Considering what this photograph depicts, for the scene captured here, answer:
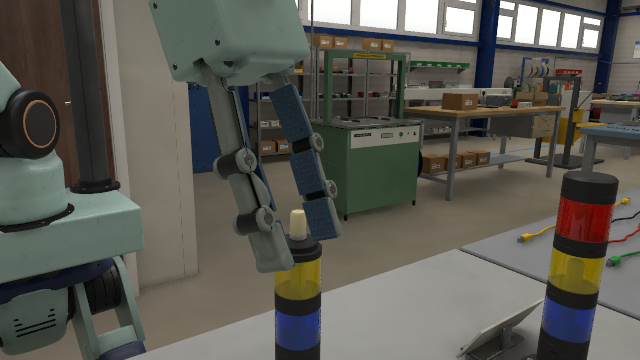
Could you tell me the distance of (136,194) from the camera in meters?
2.252

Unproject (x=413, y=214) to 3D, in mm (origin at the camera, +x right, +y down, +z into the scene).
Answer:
(810, 299, 3724)

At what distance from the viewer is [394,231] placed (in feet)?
10.840

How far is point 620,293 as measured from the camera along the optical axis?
2.360 ft

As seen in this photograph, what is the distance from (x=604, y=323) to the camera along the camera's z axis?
62.9cm

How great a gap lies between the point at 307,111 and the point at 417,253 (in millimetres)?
4083

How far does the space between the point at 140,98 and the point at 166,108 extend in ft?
0.447

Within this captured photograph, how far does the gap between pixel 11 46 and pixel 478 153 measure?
430.3cm

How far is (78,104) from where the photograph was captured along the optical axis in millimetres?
787

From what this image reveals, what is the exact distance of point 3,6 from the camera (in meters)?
1.741

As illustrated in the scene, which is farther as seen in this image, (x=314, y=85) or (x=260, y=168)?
(x=314, y=85)

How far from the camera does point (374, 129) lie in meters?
3.496

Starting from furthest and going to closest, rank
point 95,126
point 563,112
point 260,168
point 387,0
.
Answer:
point 387,0
point 563,112
point 95,126
point 260,168

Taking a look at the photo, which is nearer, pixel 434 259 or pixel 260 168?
pixel 260 168

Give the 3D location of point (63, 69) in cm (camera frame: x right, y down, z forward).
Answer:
(-113.5, -48.9, 190.2)

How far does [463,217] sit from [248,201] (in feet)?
11.901

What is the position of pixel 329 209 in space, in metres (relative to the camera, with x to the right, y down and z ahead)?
(0.008, 0.023, 0.342)

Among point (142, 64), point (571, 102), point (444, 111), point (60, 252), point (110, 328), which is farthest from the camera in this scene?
point (571, 102)

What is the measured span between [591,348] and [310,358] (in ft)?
1.277

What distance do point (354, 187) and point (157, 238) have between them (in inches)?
65.09

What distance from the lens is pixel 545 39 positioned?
32.929 feet

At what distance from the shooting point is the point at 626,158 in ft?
21.255

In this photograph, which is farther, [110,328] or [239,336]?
[110,328]
